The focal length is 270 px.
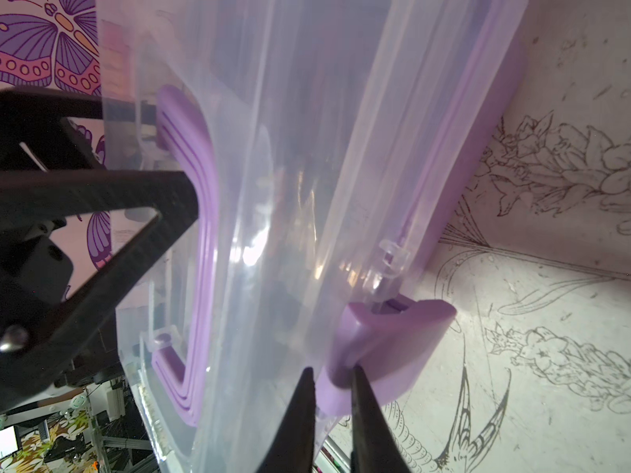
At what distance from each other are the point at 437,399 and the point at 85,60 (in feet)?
2.290

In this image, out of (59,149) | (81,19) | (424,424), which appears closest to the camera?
(59,149)

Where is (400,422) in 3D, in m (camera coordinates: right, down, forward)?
(0.063, 0.127, 0.193)

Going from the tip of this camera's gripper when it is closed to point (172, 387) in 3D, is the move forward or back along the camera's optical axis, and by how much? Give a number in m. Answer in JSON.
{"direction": "forward", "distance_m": 0.044}

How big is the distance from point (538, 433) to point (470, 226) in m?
0.105

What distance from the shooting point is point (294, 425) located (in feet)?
0.229

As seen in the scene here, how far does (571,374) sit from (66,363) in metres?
0.205

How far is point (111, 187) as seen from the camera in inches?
3.23

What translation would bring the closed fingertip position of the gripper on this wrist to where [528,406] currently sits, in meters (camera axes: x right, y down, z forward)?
(0.106, 0.034, 0.038)

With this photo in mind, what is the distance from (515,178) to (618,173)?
0.113 ft

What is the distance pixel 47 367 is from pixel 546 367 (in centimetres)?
20.3

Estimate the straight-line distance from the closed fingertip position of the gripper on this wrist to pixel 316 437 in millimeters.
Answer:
35

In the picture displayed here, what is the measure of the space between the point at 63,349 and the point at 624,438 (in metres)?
0.222

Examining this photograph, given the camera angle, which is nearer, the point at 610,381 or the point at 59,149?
the point at 610,381

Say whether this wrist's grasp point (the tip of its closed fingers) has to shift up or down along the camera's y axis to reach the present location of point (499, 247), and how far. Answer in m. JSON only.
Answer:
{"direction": "up", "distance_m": 0.044}

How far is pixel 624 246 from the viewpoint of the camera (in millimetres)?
101

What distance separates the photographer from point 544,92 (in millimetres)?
111

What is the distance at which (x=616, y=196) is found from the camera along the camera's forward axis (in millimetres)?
101

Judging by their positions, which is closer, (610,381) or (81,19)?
(610,381)

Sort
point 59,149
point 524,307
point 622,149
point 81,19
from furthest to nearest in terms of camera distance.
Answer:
point 81,19 → point 59,149 → point 524,307 → point 622,149

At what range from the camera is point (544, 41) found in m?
0.109

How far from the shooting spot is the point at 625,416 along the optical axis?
10.9cm

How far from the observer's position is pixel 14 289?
3.39 inches

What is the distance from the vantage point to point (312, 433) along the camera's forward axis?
0.071m

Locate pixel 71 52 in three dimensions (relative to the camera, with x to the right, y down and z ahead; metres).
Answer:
(-0.415, -0.295, 0.475)

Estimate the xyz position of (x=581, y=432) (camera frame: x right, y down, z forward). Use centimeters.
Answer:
(12.7, 8.7, 12.1)

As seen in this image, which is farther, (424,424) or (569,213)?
(424,424)
